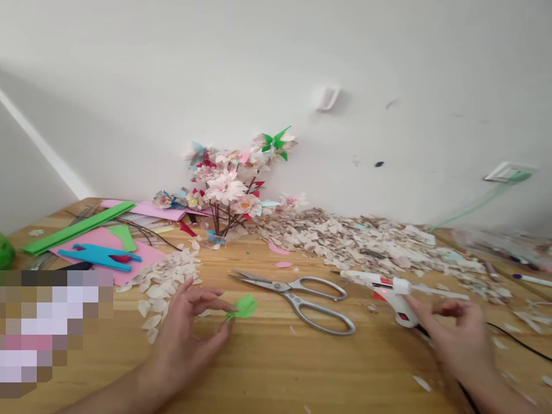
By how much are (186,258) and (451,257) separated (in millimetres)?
710

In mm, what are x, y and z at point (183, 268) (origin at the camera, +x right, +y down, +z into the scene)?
(-183, 163, 332)

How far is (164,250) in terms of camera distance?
1.175 feet

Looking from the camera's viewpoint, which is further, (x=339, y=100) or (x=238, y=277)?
(x=339, y=100)

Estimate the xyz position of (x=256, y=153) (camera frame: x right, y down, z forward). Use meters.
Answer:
(-0.046, -0.162, 0.422)

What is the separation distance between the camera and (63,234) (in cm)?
30.8

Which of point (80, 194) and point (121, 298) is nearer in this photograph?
point (121, 298)

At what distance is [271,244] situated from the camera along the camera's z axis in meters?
0.482

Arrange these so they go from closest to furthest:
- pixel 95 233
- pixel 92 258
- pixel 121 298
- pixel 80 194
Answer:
pixel 121 298
pixel 92 258
pixel 95 233
pixel 80 194

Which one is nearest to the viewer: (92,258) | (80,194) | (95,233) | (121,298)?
(121,298)

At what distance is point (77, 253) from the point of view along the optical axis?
27.6cm

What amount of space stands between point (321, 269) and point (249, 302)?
0.239 metres

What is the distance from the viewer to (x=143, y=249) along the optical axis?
1.123 feet

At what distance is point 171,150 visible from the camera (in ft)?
1.705

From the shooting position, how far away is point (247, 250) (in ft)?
1.435

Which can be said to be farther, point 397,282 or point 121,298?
point 397,282

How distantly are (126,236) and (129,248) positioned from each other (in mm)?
49

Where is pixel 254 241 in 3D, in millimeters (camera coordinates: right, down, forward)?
(-57, 120, 478)

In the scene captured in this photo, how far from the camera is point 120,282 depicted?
26.7 centimetres

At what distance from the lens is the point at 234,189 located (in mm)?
363

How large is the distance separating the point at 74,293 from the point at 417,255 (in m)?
0.804

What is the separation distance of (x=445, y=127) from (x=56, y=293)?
1007 mm

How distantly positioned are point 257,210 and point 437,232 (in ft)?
2.380
